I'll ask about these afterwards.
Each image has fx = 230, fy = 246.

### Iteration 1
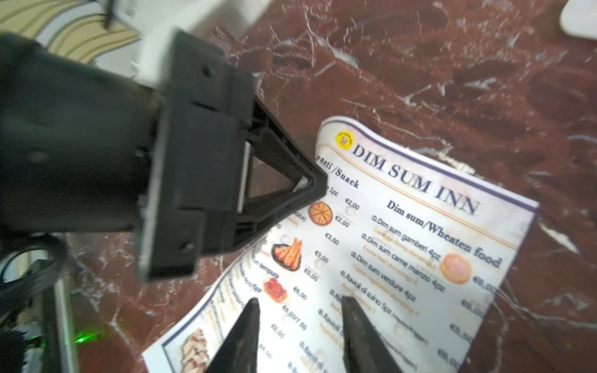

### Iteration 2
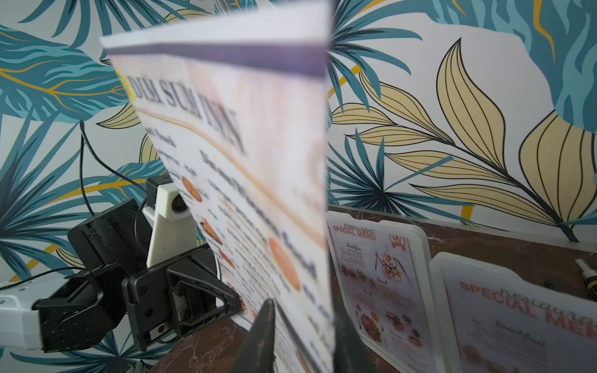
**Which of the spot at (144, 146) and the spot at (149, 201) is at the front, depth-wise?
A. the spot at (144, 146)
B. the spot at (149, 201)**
B

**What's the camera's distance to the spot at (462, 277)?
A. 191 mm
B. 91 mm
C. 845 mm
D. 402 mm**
A

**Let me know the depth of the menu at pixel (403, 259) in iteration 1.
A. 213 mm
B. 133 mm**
B

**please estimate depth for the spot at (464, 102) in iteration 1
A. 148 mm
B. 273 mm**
A

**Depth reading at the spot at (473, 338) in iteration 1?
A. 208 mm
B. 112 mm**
B

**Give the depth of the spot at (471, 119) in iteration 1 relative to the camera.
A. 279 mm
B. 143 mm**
B

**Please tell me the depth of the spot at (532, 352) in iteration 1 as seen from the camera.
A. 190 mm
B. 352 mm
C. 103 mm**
C

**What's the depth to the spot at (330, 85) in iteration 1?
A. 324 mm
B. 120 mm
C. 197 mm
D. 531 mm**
C

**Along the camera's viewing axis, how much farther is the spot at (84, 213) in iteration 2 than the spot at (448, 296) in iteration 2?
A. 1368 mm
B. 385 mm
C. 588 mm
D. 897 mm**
B

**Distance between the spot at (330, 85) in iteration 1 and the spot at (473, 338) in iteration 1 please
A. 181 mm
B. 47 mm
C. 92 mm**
A

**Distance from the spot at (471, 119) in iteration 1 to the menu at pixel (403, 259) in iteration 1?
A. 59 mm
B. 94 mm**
B

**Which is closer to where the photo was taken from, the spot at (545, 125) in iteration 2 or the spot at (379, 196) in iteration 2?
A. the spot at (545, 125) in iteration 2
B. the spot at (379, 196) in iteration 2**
A

